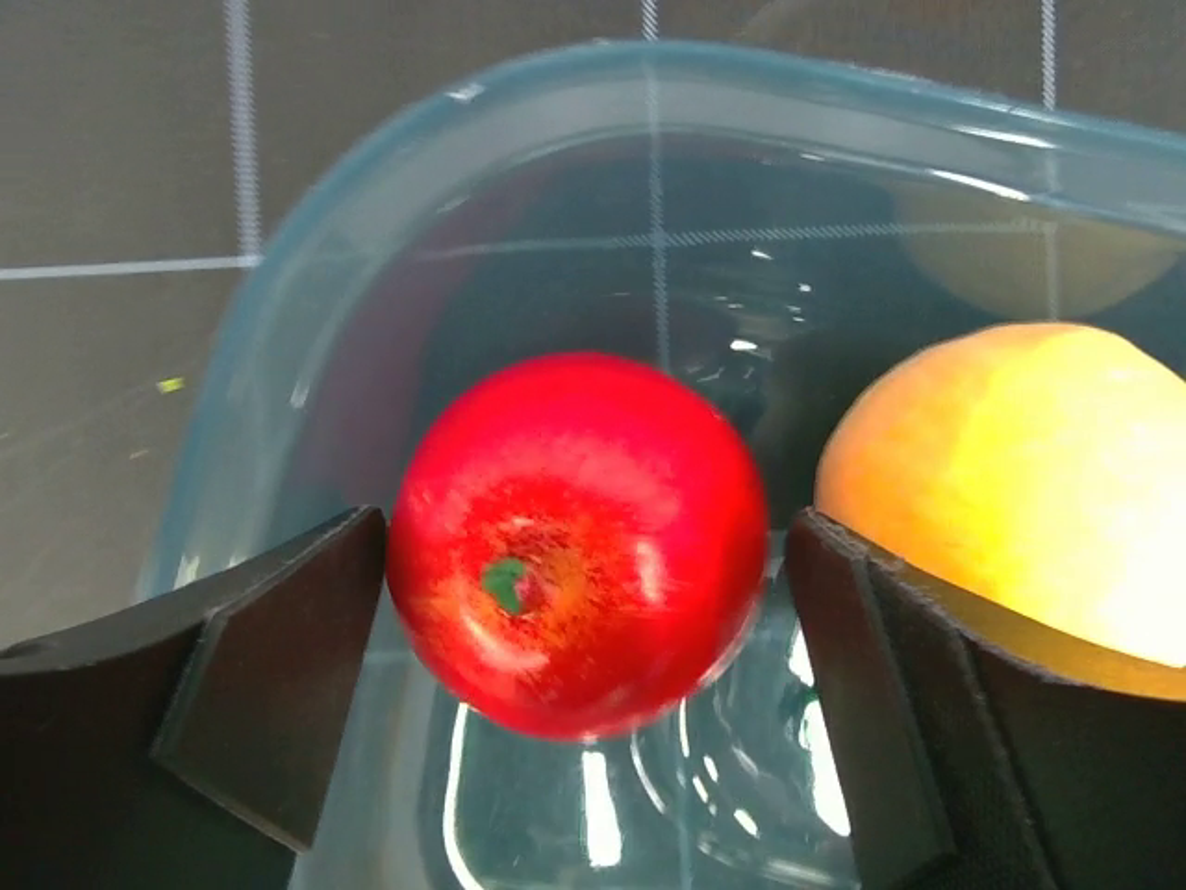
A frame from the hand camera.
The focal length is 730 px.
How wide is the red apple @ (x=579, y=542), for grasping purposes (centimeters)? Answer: 7.1
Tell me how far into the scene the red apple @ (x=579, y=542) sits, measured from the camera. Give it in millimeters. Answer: 125
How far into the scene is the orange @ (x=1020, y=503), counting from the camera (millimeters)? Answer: 127
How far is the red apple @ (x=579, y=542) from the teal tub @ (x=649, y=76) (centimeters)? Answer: 13.5
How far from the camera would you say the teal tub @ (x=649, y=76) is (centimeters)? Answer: 19.3
